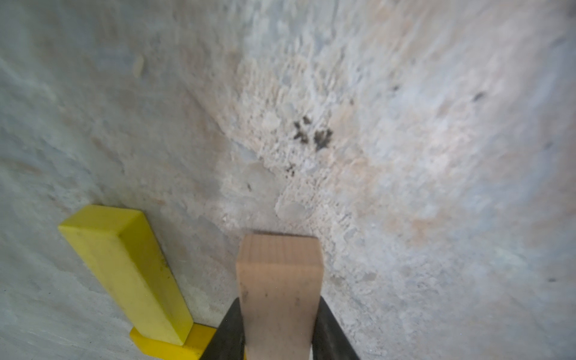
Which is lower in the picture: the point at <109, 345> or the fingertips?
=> the point at <109, 345>
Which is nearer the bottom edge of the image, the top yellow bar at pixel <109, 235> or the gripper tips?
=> the gripper tips
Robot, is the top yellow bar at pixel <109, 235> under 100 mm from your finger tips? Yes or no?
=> yes
